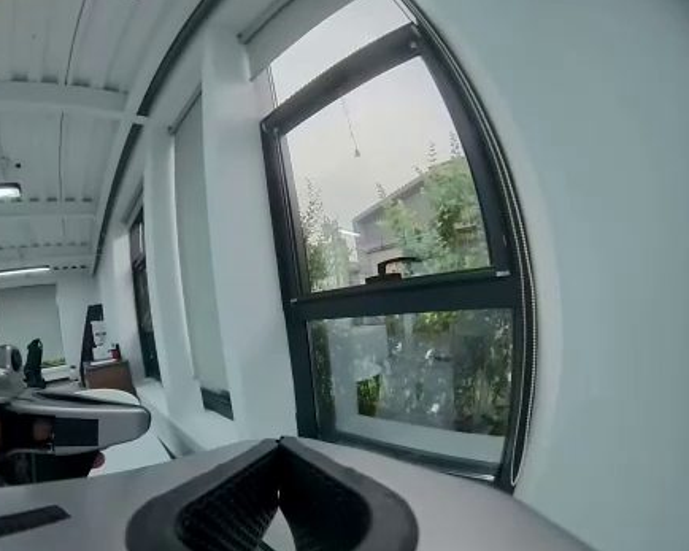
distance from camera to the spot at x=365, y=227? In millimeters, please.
About 862 millimeters

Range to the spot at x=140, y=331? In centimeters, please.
About 221.0 centimeters

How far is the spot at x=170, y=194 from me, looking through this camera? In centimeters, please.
About 142.4 centimeters

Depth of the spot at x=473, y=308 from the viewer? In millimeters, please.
About 629 millimeters

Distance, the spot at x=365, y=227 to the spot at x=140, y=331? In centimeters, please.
About 298.9 centimeters

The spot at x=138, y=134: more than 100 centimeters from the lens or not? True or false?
True

